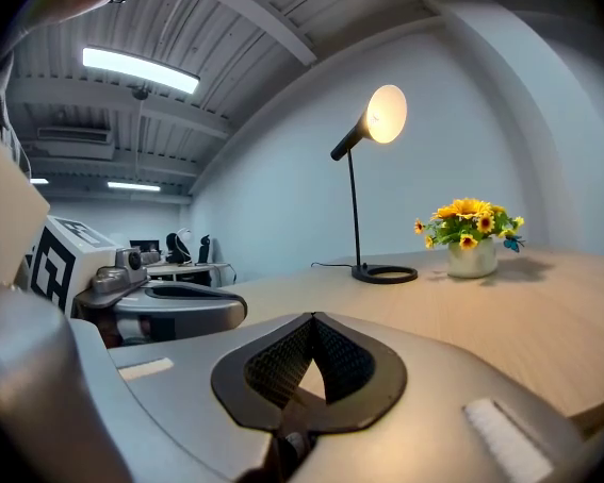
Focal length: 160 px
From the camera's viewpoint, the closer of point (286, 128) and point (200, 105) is point (286, 128).
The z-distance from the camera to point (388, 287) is 30 cm.
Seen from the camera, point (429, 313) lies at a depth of 17 cm.
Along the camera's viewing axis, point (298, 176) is 145 cm out.
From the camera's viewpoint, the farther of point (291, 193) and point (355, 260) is point (291, 193).
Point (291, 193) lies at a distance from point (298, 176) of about 18 cm.
